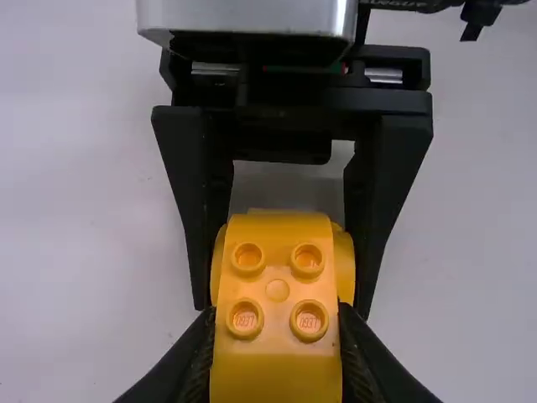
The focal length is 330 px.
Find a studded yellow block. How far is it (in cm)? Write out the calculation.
Location: (277, 283)
Edge pixels: (216, 307), (336, 308)
Span in pixels = √((336 − 216)² + (308 − 307)²) = 120 px
True span ≈ 3.2 cm
Distance = focal length × true span ÷ span in pixels = 330 × 3.2 ÷ 120 = 8.8 cm
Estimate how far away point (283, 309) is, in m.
0.086
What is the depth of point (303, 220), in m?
0.103
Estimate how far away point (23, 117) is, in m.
0.219
